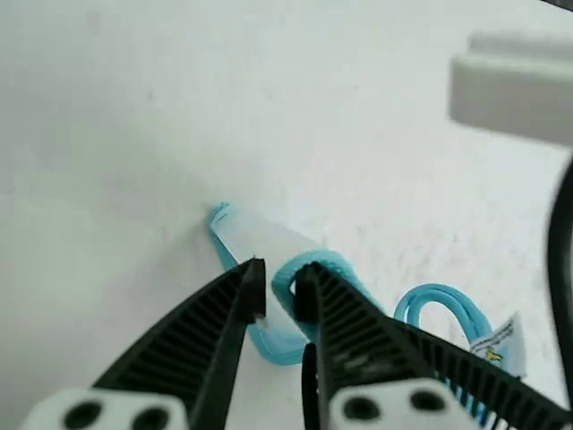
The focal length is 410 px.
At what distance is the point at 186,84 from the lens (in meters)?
0.24

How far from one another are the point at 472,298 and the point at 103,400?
0.872ft

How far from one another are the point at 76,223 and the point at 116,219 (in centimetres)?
2.4

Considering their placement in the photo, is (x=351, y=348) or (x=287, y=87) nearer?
(x=351, y=348)

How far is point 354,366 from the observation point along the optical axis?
0.08m

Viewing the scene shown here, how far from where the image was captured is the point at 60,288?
258mm

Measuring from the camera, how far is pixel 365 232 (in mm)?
267

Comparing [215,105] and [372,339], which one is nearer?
[372,339]

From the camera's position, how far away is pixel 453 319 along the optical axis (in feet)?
0.92

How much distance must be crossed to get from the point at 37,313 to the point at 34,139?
0.360 feet

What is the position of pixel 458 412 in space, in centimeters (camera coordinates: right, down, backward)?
(3.0, 3.4, -6.8)

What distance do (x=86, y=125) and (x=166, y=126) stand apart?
4.7cm

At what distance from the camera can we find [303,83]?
24.6 cm

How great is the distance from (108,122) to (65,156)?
1.30 inches

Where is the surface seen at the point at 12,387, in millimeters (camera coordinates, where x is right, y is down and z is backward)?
(-173, 116, -266)

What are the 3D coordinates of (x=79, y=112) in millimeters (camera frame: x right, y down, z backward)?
(-116, -57, -240)

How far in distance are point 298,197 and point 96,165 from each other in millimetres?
125

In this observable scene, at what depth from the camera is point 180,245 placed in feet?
0.85

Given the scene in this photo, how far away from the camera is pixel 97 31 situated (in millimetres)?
233

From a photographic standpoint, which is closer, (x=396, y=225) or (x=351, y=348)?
(x=351, y=348)

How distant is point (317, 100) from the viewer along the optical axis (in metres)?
0.25
